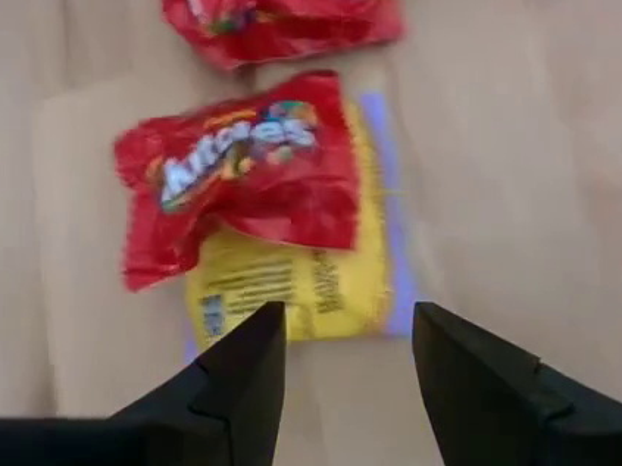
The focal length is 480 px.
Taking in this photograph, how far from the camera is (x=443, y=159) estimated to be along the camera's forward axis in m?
0.155

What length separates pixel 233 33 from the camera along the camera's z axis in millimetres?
158

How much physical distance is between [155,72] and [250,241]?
79 millimetres

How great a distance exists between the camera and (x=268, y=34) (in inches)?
6.24

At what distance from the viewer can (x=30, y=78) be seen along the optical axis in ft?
0.613

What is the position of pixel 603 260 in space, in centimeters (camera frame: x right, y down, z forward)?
(8.8, 0.8, 14.3)

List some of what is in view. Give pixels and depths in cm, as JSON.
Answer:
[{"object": "red packet", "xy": [237, 171], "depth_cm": 13.2}, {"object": "yellow packet", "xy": [291, 282], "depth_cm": 14.4}]

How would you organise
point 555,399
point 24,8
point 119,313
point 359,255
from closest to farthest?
point 555,399 → point 359,255 → point 119,313 → point 24,8

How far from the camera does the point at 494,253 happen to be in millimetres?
149

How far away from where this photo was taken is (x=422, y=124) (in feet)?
0.518

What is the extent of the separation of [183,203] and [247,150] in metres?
0.024

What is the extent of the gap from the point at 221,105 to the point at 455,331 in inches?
4.10

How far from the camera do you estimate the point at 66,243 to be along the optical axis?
17.4cm

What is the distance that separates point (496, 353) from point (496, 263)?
76 millimetres

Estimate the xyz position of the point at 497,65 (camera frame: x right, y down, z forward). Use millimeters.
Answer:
(61, -55, 156)

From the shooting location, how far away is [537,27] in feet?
0.511

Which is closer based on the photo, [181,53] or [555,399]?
[555,399]

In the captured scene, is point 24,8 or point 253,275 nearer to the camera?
point 253,275
